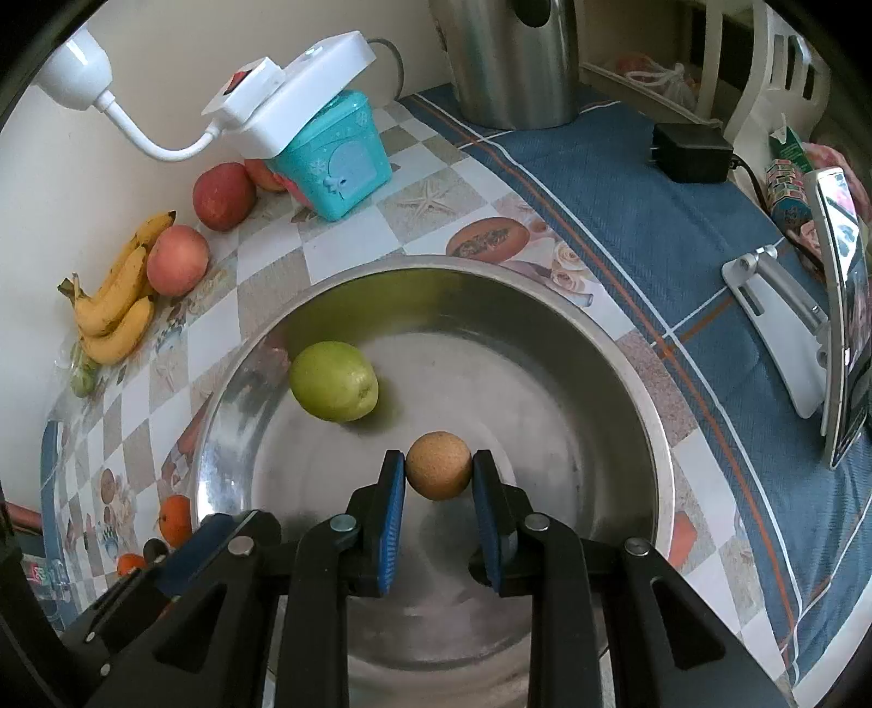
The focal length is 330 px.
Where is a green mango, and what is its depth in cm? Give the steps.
Pixel: (334, 380)
Edges: (314, 344), (353, 422)
Size in the image = √((353 - 314)² + (422 - 344)²) = 87 px
True size ≈ 4.3 cm
Depth = focal length × true size / size in the image = 330 × 4.3 / 87 = 16.3 cm
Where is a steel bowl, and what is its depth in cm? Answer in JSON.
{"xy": [581, 390], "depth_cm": 13.7}
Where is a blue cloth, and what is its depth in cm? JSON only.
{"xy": [627, 207], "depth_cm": 18.3}
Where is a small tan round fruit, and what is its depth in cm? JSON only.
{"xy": [439, 464], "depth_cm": 11.6}
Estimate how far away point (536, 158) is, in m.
0.22
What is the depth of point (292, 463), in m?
0.17
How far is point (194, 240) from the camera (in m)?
0.24
